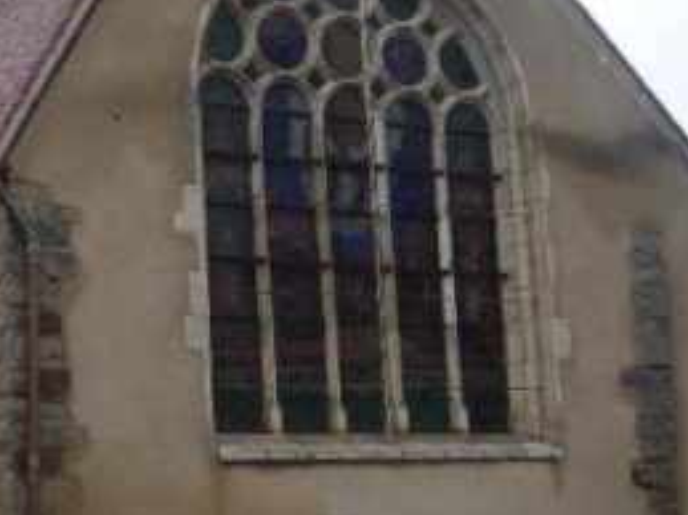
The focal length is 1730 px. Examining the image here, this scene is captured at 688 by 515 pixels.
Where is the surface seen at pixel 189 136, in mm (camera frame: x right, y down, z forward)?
(-1302, -1024, 14559)

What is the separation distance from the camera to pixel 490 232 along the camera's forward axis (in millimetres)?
16220

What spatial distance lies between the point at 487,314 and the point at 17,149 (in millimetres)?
4719

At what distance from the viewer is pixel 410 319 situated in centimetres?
1550

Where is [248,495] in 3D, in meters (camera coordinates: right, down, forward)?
(-0.77, 1.92, 13.97)

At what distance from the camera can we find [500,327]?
52.2ft

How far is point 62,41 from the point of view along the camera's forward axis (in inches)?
549

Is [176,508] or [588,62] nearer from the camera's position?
[176,508]

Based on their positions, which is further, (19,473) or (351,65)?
(351,65)

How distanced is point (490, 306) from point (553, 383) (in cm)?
90

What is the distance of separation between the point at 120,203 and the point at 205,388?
1.67 meters

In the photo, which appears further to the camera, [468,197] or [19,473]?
[468,197]

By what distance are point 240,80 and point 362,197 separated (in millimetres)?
1545

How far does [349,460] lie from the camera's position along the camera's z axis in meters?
14.4

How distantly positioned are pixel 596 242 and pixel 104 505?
5551 mm

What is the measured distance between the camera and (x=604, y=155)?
1667cm

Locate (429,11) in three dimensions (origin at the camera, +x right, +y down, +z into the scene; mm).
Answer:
(797, -2319, 16383)

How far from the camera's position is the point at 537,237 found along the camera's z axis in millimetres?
16163

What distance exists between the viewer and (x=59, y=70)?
550 inches

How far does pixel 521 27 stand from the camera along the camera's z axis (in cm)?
1659

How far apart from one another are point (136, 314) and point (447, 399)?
308 centimetres
